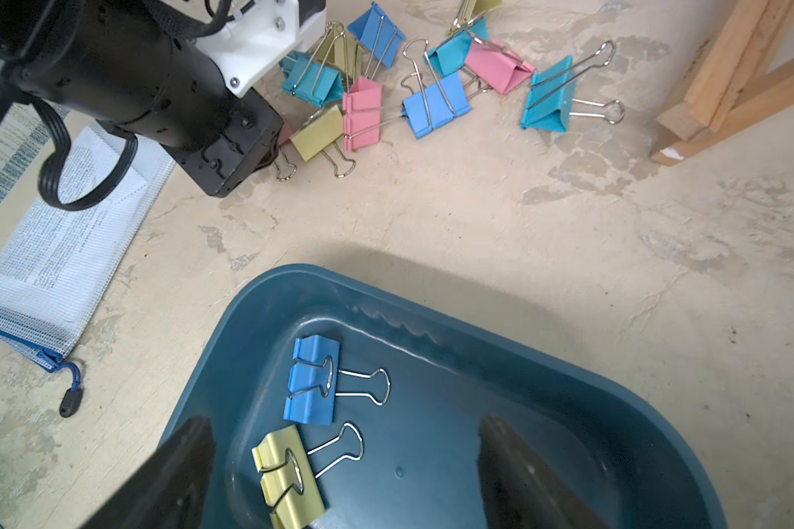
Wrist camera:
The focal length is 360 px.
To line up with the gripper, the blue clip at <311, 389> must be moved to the right in this image.
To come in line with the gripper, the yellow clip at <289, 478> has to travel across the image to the right.
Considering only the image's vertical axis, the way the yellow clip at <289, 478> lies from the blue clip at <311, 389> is down.
